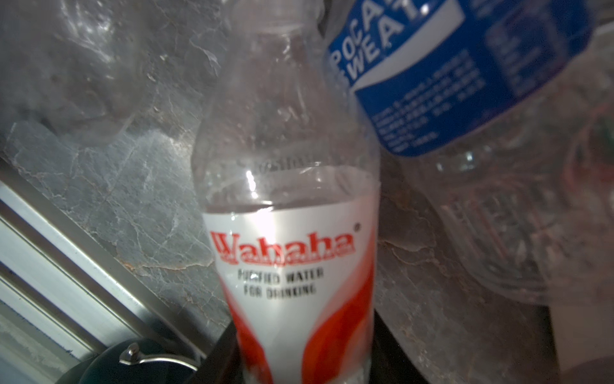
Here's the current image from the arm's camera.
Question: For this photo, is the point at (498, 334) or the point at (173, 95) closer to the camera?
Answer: The nearer one is the point at (173, 95).

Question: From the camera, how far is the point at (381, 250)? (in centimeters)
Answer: Estimated at 13.0 cm.

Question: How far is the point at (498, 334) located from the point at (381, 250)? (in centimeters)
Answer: It's about 10.3 cm.

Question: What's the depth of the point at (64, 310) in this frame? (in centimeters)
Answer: It's roughly 13.0 cm from the lens.

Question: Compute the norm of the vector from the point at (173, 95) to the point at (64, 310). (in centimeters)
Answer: approx 14.0 cm

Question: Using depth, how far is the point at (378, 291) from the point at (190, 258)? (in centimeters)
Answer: It's about 11.6 cm.

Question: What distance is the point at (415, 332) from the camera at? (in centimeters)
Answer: The depth is 14.2 cm.

